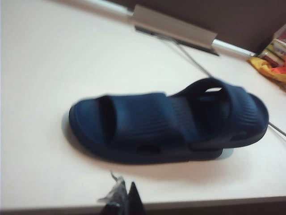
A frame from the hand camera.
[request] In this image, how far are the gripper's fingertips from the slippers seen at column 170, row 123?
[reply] 19.9 cm.
